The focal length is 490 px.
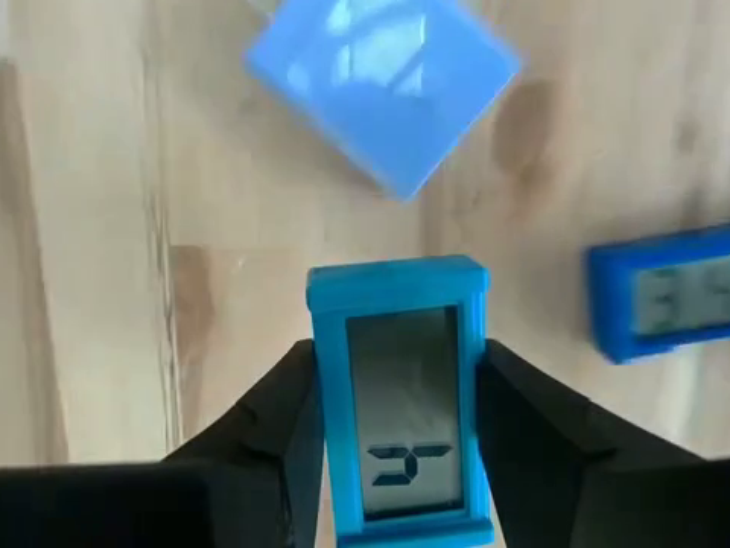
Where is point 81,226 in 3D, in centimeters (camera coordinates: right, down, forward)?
(-9.3, -1.6, 16.0)

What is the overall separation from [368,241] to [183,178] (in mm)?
62

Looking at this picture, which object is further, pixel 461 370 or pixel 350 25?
pixel 350 25

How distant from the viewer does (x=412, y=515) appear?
0.341 ft

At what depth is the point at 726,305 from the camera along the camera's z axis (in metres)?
0.15

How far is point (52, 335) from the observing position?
0.17 metres

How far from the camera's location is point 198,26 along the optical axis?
14.5cm

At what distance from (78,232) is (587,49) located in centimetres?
16.9

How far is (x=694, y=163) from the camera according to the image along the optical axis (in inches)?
5.99

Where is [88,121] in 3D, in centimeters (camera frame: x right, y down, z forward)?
(-8.7, -4.8, 15.2)

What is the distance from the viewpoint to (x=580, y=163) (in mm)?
153

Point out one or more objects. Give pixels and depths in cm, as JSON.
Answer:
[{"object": "dark blue display rectangle", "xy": [706, 297], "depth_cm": 15.0}, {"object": "lavender block", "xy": [384, 84], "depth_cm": 12.3}, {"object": "small display", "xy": [397, 379], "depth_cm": 9.8}]

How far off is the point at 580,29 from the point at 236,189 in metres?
0.11

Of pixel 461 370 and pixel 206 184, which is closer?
pixel 461 370

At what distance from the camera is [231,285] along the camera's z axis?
16.4 centimetres

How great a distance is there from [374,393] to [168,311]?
0.318ft

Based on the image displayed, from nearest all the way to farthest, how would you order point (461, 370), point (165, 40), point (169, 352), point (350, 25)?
point (461, 370) → point (350, 25) → point (165, 40) → point (169, 352)

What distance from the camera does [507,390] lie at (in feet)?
0.27
